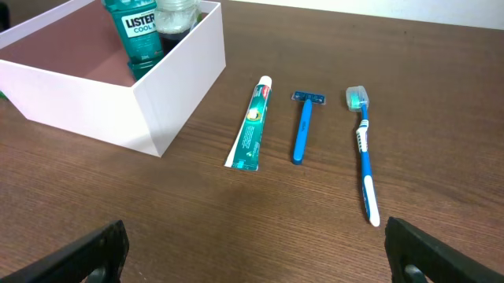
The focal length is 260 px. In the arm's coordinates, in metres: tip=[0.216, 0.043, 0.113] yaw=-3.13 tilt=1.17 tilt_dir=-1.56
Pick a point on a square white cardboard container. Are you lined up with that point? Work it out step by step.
Square white cardboard container: at (134, 117)
Where the gripper would land if lowered vertically: below the picture
Gap right in the picture ≈ -0.107 m
Gap up in the picture ≈ 0.134 m
Picture right, in the arm's axes = (cos(yaw), sin(yaw)) = (cos(-3.13), sin(-3.13)) = (-1.000, -0.012)
Picture up, in the arm's axes = (-sin(yaw), cos(yaw)) = (0.012, -1.000)
Move = gap right × picture right + gap up × picture up = -0.107 × (-1.000, -0.012) + 0.134 × (0.012, -1.000) = (0.109, -0.133) m
Target = tip + move = (0.216, 0.043) + (0.109, -0.133) = (0.325, -0.090) m
Length of the move = √(0.109² + (-0.133)²) = 0.172 m
Lined up (within 0.02 m)? 0.172 ≥ 0.02, so no
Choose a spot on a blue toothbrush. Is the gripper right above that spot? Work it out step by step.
Blue toothbrush: at (357, 101)
Where the gripper would land if lowered vertically: below the picture
Gap right in the picture ≈ 0.136 m
Gap up in the picture ≈ 0.218 m
Picture right, in the arm's axes = (cos(yaw), sin(yaw)) = (cos(-3.13), sin(-3.13)) = (-1.000, -0.012)
Picture up, in the arm's axes = (-sin(yaw), cos(yaw)) = (0.012, -1.000)
Move = gap right × picture right + gap up × picture up = 0.136 × (-1.000, -0.012) + 0.218 × (0.012, -1.000) = (-0.133, -0.220) m
Target = tip + move = (0.216, 0.043) + (-0.133, -0.220) = (0.083, -0.177) m
Length of the move = √((-0.133)² + (-0.220)²) = 0.257 m
Lined up (within 0.02 m)? 0.257 ≥ 0.02, so no
